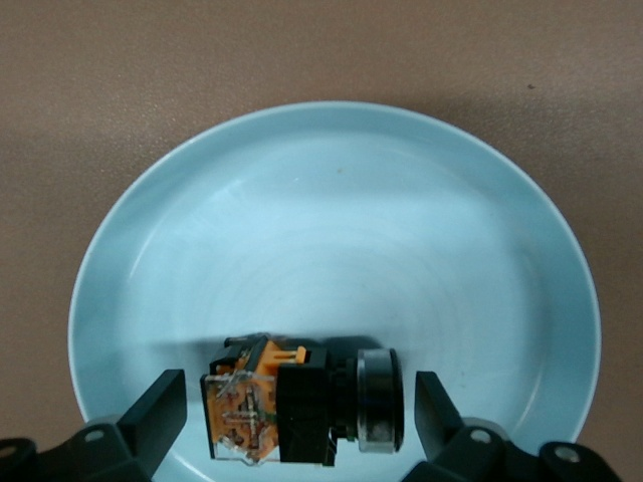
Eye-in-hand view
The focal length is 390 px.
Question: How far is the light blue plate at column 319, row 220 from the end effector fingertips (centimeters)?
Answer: Approximately 7.6 cm.

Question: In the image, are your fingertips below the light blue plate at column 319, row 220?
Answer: Yes.

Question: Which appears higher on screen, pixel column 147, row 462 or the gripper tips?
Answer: The gripper tips.

